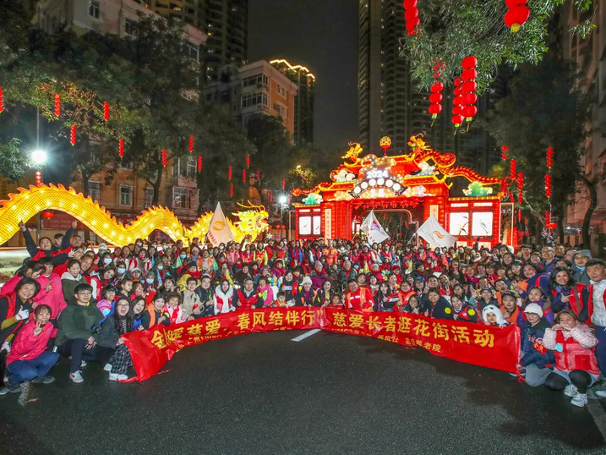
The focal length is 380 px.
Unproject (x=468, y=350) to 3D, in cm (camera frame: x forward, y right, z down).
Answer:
(604, 260, 193)

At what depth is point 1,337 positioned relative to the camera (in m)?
4.48

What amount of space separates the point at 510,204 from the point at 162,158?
18.6 m

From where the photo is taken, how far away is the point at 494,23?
6777 mm

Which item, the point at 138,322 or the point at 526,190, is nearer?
the point at 138,322

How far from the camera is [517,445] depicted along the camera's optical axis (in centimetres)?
377

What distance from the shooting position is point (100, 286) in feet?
23.8

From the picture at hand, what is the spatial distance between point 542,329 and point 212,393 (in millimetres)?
4438

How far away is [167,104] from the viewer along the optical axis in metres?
17.2

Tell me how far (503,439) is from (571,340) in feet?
5.68

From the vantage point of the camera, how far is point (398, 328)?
7.10m

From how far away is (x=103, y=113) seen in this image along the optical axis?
13870 mm

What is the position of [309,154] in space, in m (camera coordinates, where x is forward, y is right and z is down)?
(33.63, 0.58, -6.43)

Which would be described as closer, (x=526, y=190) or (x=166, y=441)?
(x=166, y=441)

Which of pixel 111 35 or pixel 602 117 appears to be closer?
pixel 111 35

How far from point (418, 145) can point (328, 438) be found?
67.9 feet

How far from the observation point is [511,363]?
5.55 meters

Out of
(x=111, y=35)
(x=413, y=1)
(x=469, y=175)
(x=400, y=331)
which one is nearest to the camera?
(x=413, y=1)

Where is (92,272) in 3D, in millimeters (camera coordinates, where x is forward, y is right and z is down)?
(8046, -4463, 958)

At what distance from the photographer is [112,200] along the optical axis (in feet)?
88.0

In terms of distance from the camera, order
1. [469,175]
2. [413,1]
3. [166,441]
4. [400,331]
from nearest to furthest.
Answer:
[166,441], [413,1], [400,331], [469,175]

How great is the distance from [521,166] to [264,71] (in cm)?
3368

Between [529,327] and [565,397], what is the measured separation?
946mm
